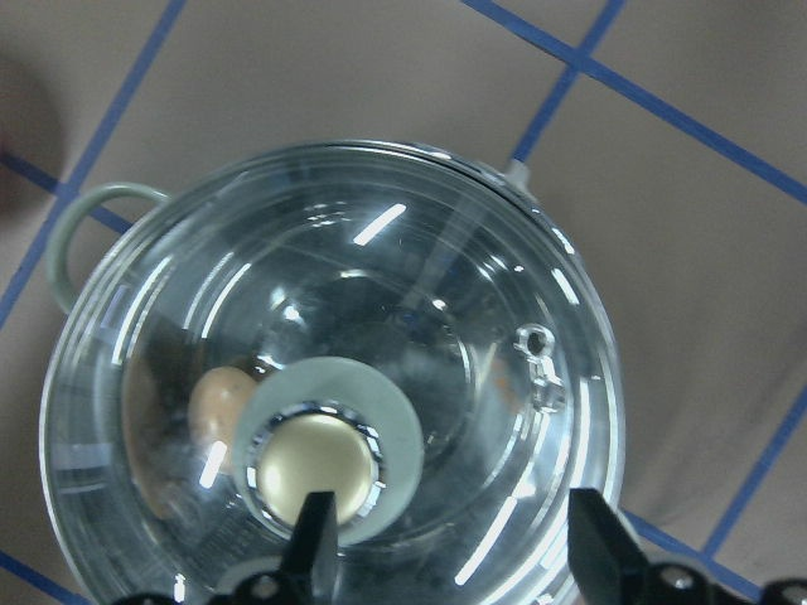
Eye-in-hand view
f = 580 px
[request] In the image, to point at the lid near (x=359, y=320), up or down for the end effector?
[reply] Up
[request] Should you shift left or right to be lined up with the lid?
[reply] Left
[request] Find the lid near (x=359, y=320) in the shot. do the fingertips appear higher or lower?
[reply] Lower
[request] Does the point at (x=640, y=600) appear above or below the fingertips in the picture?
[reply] Below
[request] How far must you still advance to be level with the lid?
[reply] 17.3 centimeters
